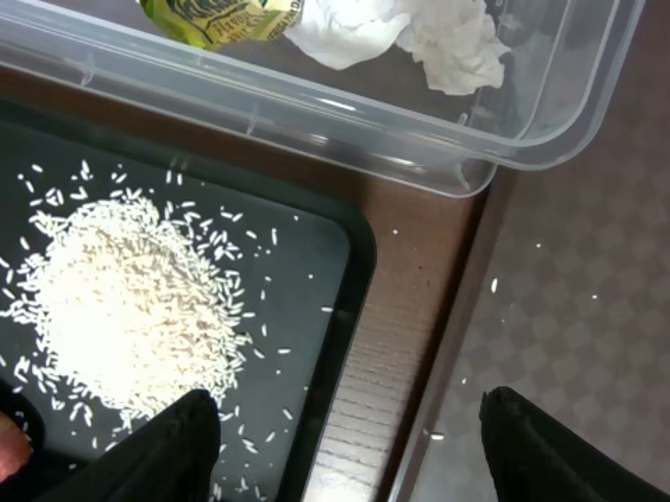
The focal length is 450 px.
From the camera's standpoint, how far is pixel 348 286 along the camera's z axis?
0.231 meters

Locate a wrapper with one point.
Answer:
(219, 18)

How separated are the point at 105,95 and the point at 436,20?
16.3 centimetres

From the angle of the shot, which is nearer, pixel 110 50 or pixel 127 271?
pixel 110 50

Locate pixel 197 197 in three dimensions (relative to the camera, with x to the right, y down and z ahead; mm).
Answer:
(-69, -27, 230)

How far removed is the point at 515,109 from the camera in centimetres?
18.4

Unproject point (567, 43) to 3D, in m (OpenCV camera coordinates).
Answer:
(0.076, -0.068, 0.145)

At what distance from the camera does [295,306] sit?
0.232 meters

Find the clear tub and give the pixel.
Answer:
(317, 117)

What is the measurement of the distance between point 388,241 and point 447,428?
4.04 inches

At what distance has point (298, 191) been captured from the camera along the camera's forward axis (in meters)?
0.229

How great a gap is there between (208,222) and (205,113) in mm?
54

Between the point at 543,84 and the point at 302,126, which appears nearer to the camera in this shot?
the point at 543,84

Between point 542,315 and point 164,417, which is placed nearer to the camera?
point 164,417

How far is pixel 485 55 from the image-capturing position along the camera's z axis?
7.33 inches

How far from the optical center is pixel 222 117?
22.7cm

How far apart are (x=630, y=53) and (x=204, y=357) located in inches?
10.45

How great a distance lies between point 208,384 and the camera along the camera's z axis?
234mm

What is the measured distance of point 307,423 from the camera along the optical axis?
9.26 inches
